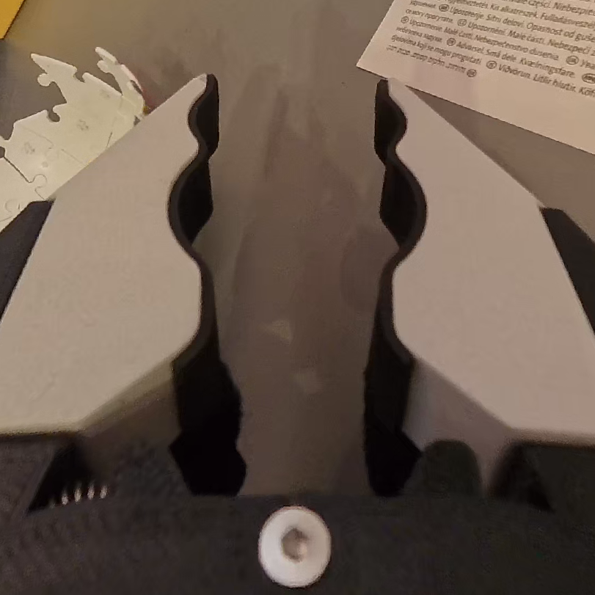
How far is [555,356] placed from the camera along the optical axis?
0.075 metres

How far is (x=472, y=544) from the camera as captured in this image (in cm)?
5.7

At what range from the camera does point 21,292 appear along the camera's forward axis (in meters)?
0.080

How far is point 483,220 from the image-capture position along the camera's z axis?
0.298ft

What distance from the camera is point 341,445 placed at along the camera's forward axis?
0.542ft

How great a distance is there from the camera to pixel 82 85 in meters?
0.213

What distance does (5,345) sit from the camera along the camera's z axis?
0.074 m

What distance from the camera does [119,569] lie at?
0.056 m
